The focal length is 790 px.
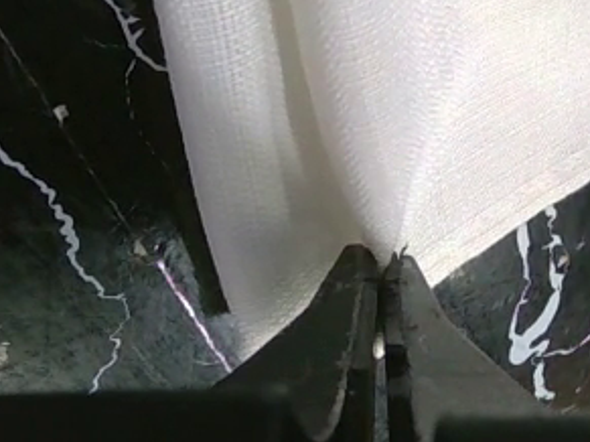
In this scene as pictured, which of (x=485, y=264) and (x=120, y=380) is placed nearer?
(x=120, y=380)

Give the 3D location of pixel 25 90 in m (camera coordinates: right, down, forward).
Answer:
(-0.036, -0.018, 0.112)

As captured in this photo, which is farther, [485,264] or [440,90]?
[485,264]

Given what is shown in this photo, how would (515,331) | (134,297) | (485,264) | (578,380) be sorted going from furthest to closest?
(578,380) > (515,331) > (485,264) > (134,297)

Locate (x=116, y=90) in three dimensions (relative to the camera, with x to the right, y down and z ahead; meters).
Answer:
(-0.026, -0.019, 0.118)

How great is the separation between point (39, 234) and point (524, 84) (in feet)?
0.32

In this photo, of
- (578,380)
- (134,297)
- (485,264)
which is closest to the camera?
(134,297)

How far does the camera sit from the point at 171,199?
0.13 m

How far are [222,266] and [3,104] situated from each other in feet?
0.17

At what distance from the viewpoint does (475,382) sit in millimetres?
84

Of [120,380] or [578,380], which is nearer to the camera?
[120,380]

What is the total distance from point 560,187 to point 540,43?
42mm

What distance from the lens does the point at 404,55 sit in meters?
0.13

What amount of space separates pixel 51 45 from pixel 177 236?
4.1 cm

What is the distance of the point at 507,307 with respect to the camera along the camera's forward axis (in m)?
0.21

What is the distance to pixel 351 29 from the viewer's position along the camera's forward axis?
126 millimetres

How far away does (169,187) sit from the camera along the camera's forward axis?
133mm

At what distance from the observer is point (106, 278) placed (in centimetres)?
13.6

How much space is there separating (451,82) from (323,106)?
0.092 feet

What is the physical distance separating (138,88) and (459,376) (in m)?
0.07

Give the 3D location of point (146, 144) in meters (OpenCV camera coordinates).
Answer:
(-0.023, -0.012, 0.126)

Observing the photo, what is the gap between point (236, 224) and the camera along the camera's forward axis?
142 mm

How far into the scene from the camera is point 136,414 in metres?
0.04
